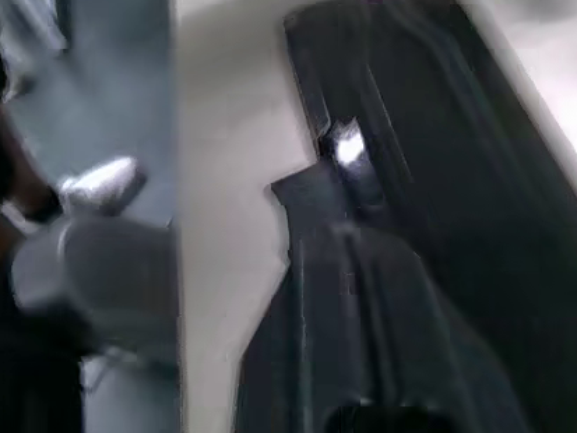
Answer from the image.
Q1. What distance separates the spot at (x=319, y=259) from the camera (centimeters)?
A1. around 7.7 cm

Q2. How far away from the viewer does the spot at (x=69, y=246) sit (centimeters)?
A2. around 42.4 cm

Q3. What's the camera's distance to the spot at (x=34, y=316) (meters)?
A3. around 0.401 m

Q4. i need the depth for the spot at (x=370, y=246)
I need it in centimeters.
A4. around 7.9 cm

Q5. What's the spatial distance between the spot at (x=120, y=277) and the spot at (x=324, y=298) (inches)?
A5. around 15.8 in

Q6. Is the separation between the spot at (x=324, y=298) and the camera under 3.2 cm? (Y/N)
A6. N

